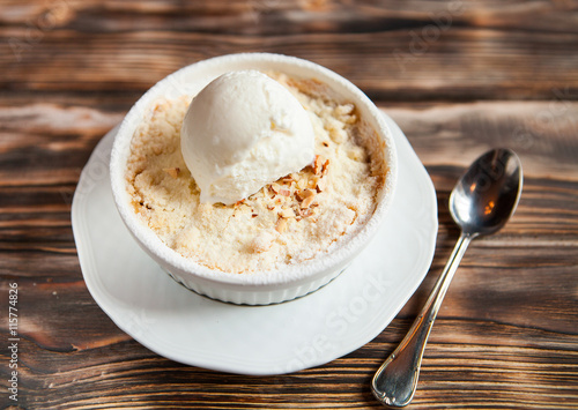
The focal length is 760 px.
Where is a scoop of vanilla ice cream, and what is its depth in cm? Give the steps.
Position in the image: (244, 135)
Opposite edges: (191, 173), (296, 98)
Size in the image = sqrt((296 - 191)**2 + (173 - 98)**2) = 129 px
Actual size ~ 5.2 cm
Distance from the camera = focal length * actual size / size in the image = 760 * 5.2 / 129 = 30.6 cm
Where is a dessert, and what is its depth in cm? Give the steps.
Position in the image: (267, 209)
Opposite edges: (133, 202), (385, 174)
Size in the image = sqrt((385 - 133)**2 + (202 - 174)**2) = 254 px
Actual size ~ 10.6 cm
Distance from the camera = focal length * actual size / size in the image = 760 * 10.6 / 254 = 31.7 cm
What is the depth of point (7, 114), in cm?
40.3
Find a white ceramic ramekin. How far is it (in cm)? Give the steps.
Position in the image: (258, 280)
Opposite edges: (205, 60), (290, 298)
Size in the image = sqrt((290 - 205)**2 + (298 - 60)**2) = 253 px
Actual size ~ 10.2 cm
Distance from the camera = focal length * actual size / size in the image = 760 * 10.2 / 253 = 30.6 cm
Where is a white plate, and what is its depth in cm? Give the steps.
Position in the image: (256, 325)
Opposite edges: (89, 287), (425, 273)
Size in the image = sqrt((425 - 89)**2 + (287 - 273)**2) = 336 px
Actual size ~ 14.1 cm
Distance from the camera = focal length * actual size / size in the image = 760 * 14.1 / 336 = 31.9 cm
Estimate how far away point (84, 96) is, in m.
0.412
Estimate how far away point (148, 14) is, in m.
0.452
